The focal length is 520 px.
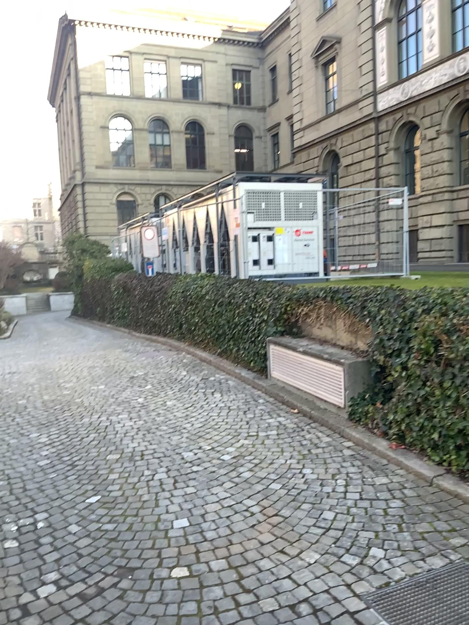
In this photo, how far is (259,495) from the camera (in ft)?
11.7

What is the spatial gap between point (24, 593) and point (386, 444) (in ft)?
9.21

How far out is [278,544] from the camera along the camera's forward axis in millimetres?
2959

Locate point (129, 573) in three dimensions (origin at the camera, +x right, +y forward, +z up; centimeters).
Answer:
(-55, 277, -143)

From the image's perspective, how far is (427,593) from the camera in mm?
2479

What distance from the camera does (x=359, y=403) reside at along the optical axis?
4.74 m

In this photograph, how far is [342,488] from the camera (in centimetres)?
358

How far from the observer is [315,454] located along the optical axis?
4.22 metres

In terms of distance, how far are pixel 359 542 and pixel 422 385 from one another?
1.46m

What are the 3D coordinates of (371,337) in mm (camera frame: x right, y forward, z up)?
(1275, 4820, -290)

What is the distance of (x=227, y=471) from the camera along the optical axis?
13.1 ft

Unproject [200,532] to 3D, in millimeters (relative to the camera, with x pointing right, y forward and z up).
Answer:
(-200, 3143, -1368)

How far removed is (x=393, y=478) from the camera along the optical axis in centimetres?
366

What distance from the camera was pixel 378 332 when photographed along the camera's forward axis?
4.69 m
